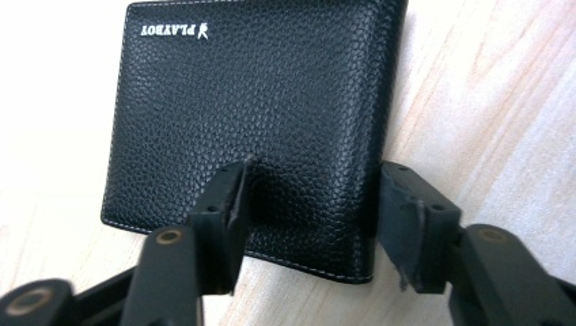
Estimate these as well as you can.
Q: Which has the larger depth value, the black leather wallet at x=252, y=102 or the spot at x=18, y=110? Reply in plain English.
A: For the black leather wallet at x=252, y=102 versus the spot at x=18, y=110, the deeper object is the spot at x=18, y=110.
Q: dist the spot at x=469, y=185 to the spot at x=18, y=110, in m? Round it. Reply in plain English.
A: Measured in 3D, the distance from the spot at x=469, y=185 to the spot at x=18, y=110 is 0.22 m.
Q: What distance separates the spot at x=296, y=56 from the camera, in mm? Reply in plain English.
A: Along the camera's viewing axis, the spot at x=296, y=56 is 109 mm out.
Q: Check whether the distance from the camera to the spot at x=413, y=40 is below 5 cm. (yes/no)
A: No
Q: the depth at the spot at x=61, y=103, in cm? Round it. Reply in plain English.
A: The spot at x=61, y=103 has a depth from the camera of 15 cm.
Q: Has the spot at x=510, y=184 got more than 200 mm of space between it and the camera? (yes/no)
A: No
